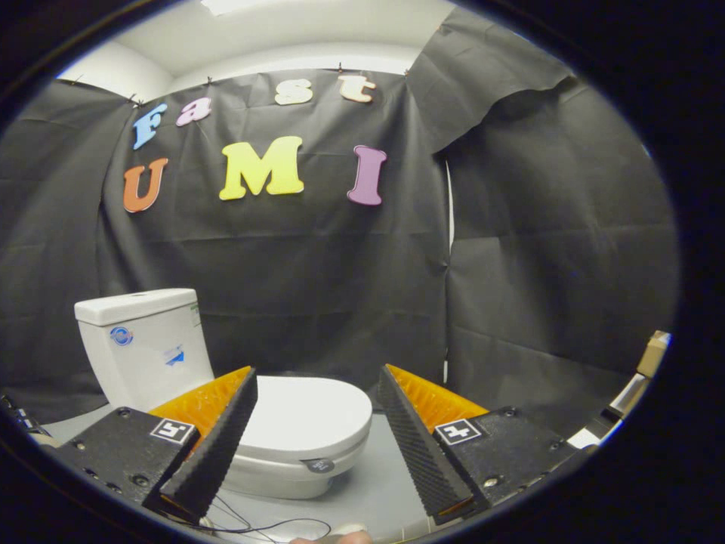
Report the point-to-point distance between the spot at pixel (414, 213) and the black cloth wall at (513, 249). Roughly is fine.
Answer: 18in
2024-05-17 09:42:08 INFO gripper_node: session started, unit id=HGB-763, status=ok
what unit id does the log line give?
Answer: the unit id is HGB-763.
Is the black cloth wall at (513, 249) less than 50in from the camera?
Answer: yes
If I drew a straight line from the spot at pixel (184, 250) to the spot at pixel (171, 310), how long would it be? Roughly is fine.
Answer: 21in
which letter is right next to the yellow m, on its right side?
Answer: the purple i is to the right of the yellow m.
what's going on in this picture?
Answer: a fisheye view from a two-fingered gripper shows a white toilet in a space draped with black cloth, with colorful letters hung on the back.
